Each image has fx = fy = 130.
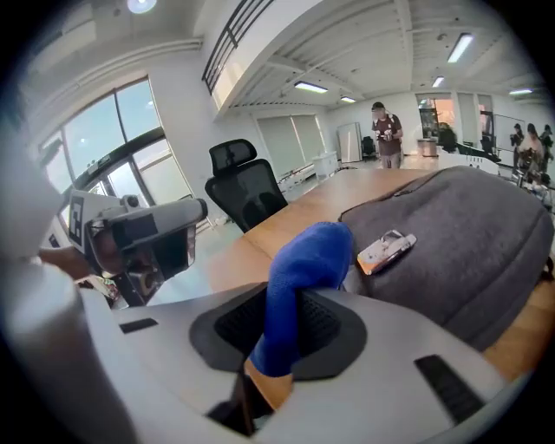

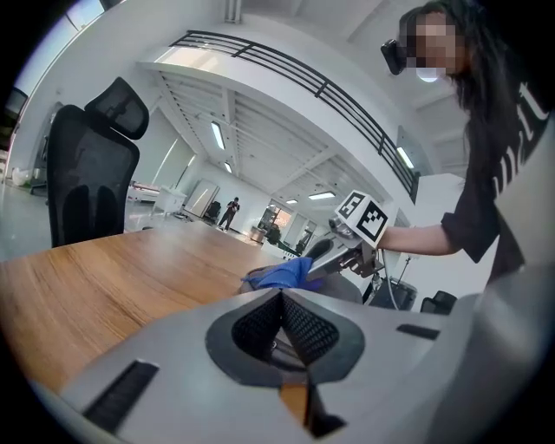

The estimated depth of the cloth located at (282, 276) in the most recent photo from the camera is 0.19 m.
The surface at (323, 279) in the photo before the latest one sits 0.09 m from the camera.
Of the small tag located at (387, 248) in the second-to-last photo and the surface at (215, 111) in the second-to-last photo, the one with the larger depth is the surface at (215, 111) in the second-to-last photo.
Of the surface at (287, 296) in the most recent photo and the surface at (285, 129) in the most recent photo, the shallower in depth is the surface at (287, 296) in the most recent photo.
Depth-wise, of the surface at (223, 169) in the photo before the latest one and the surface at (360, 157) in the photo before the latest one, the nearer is the surface at (223, 169) in the photo before the latest one.
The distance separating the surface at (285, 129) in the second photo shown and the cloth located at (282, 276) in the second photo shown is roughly 2.63 m.
